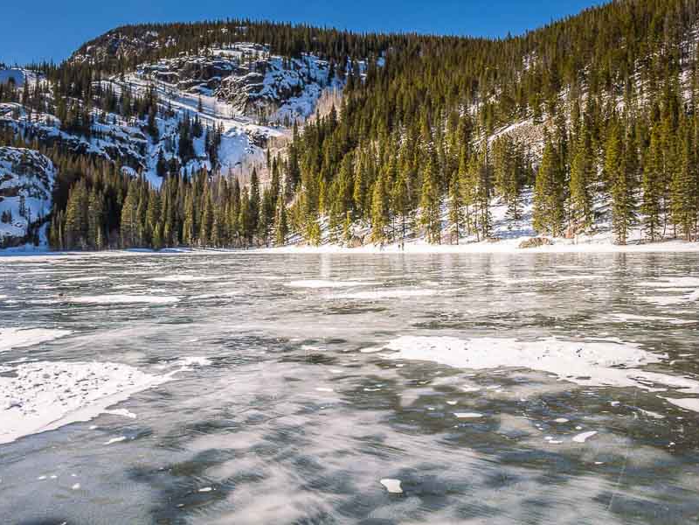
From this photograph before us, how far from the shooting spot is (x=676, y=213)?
190 feet

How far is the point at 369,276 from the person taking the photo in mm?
28039

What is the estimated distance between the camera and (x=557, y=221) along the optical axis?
67.0m

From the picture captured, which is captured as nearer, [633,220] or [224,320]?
[224,320]

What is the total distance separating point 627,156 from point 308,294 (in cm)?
6688

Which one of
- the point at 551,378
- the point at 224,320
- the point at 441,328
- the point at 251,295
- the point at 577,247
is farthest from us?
the point at 577,247

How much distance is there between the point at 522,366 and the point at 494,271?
2198cm

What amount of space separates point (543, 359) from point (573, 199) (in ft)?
222

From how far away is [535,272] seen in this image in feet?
87.9

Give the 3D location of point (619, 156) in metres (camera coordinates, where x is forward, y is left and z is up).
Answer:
(69.41, -41.24, 16.16)

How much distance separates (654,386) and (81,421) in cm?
726

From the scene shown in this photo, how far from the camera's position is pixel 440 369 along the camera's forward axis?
24.7 feet

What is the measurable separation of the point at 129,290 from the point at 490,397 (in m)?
19.3

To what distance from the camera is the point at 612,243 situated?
60765 mm

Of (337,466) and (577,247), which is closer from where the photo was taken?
(337,466)

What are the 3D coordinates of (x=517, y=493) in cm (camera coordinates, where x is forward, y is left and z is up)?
(354, -130, -179)

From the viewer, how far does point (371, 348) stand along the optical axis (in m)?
9.24

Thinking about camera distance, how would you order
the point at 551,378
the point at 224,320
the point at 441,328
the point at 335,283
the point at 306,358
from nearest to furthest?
the point at 551,378 → the point at 306,358 → the point at 441,328 → the point at 224,320 → the point at 335,283

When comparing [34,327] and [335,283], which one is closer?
[34,327]

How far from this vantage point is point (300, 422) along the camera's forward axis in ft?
17.6

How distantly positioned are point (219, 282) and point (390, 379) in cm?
2006

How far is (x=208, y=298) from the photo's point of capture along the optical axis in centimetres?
1782

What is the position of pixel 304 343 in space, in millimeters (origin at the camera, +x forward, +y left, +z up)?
(9875, 951, -1721)
